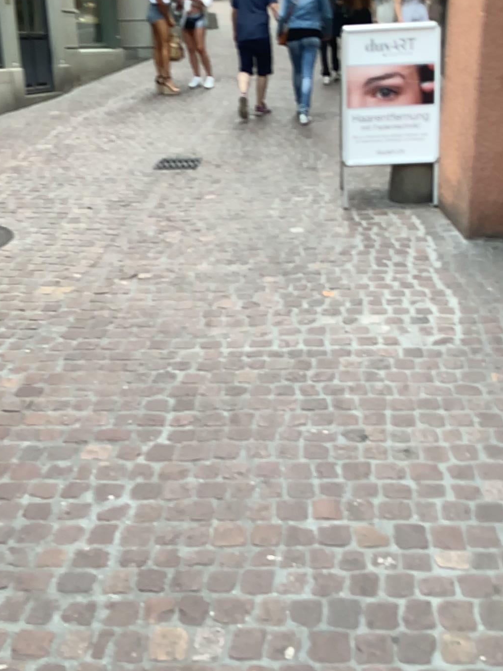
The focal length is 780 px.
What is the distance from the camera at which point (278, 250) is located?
14.8 ft

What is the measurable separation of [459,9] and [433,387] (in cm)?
246

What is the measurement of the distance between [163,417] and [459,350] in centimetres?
127

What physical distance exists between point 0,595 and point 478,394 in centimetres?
180

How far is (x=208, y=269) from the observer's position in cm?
430

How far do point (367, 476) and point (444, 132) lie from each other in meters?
2.81

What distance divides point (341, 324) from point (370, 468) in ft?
3.57

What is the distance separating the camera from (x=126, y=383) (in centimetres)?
317

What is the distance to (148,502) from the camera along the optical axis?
248cm

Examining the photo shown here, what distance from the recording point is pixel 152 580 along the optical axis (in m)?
2.18

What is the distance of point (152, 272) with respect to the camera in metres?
4.29

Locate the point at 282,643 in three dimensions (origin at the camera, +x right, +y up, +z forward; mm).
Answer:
(75, -757, 1956)

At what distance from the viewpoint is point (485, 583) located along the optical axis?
2101 mm

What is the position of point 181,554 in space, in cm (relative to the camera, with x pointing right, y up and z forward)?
(-20, -63, 227)

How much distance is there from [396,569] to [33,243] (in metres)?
3.39

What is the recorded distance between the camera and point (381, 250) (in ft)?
14.4

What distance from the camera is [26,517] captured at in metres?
2.43

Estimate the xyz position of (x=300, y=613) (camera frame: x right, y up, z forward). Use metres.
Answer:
(0.13, -0.72, 2.04)
